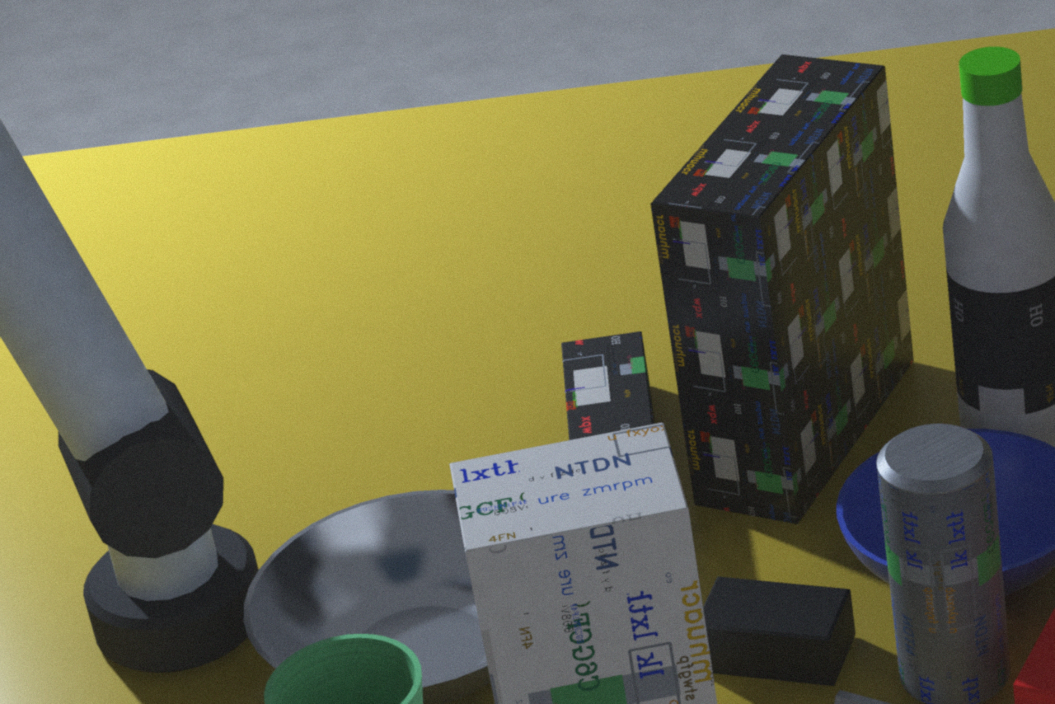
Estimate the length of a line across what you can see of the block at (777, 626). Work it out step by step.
True span ≈ 4.8 cm
Endpoints: (773, 679), (782, 583)
Span in pixels = √((782 - 773)² + (679 - 583)²) = 96 px
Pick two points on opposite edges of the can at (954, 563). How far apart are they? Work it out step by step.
True span ≈ 5.2 cm
Endpoints: (888, 569), (1000, 560)
Span in pixels = √((1000 - 888)² + (569 - 560)²) = 112 px
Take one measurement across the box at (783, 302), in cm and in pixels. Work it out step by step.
True span ≈ 23.0 cm
Endpoints: (762, 77), (804, 513)
Span in pixels = √((804 - 762)² + (513 - 77)²) = 438 px
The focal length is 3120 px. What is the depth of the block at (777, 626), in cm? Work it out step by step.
Distance from the camera = focal length · true span / span in pixels = 3120 · 4.8 / 96 = 156.0 cm
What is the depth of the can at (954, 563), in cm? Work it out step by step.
Distance from the camera = focal length · true span / span in pixels = 3120 · 5.2 / 112 = 144.9 cm
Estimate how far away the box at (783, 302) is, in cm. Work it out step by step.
Distance from the camera = focal length · true span / span in pixels = 3120 · 23.0 / 438 = 163.8 cm
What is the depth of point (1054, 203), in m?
1.57
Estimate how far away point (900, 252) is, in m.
1.70
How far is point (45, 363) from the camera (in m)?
1.51
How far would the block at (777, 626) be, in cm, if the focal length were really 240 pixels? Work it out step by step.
Distance from the camera = focal length · true span / span in pixels = 240 · 4.8 / 96 = 12.0 cm
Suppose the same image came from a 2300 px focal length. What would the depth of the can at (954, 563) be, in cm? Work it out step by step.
Distance from the camera = focal length · true span / span in pixels = 2300 · 5.2 / 112 = 106.8 cm
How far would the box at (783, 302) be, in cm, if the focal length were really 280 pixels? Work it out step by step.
Distance from the camera = focal length · true span / span in pixels = 280 · 23.0 / 438 = 14.7 cm
